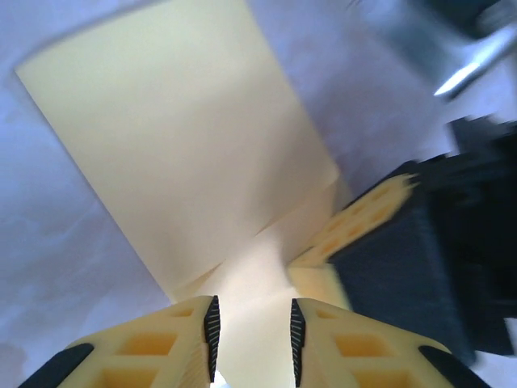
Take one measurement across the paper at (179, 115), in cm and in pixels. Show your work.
Real size ~ 10.8 cm
Opposite edges: (118, 17), (255, 237)
Size in pixels = sqrt((255 - 118)**2 + (237 - 17)**2) = 259 px
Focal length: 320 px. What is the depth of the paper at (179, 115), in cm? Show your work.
Distance = focal length * real size / size in pixels = 320 * 10.8 / 259 = 13.3 cm
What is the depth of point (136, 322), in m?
0.07
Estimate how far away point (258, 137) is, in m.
0.14
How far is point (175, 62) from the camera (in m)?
0.14
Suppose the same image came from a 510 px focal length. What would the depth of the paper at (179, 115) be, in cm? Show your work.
Distance = focal length * real size / size in pixels = 510 * 10.8 / 259 = 21.3 cm
